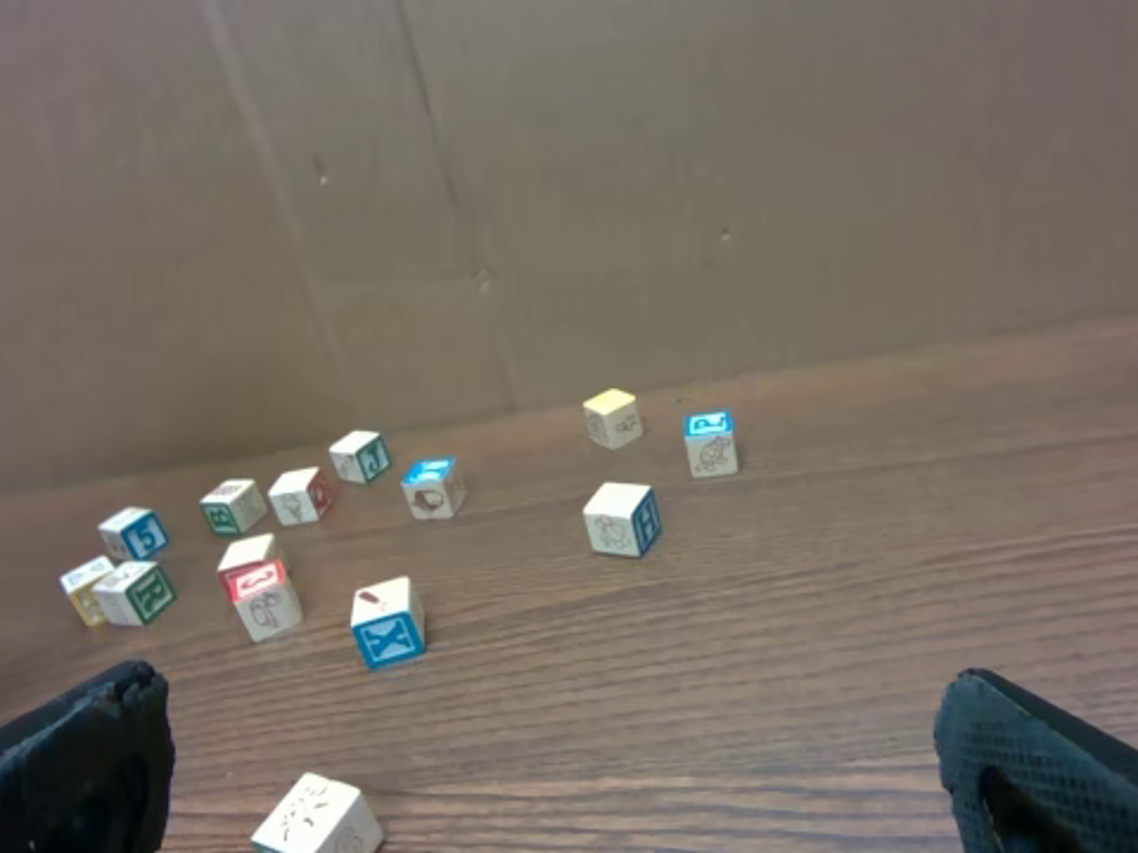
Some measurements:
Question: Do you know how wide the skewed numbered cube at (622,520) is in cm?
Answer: 4.2 centimetres

